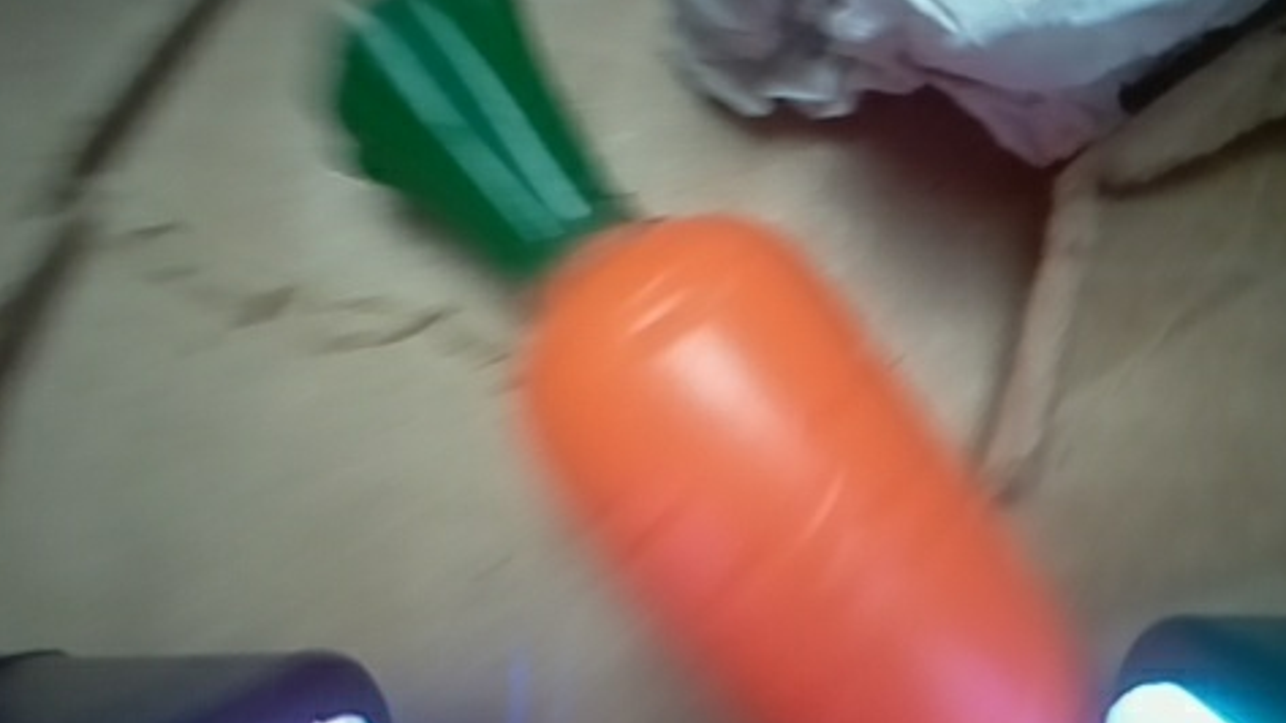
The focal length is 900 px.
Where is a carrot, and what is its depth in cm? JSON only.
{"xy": [781, 534], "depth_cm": 6.7}
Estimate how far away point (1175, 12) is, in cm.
6.1
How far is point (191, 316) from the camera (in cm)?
9.6
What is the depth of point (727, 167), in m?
0.096
